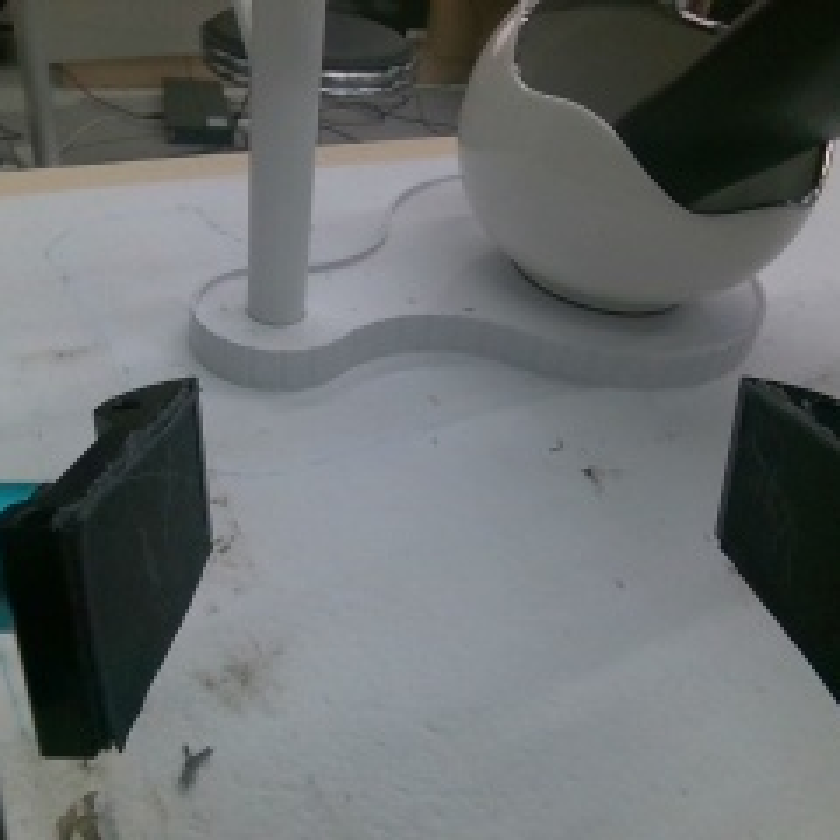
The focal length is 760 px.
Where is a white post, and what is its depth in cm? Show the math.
Position in the image: (292, 166)
Edges: (253, 162), (313, 162)
Span in pixels = 313 − 253 = 60 px
True span ≈ 1.8 cm
Depth = focal length × true span / span in pixels = 760 × 1.8 / 60 = 22.8 cm
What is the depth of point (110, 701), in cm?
7.4
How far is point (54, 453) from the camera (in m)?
0.22
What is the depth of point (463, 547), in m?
0.21
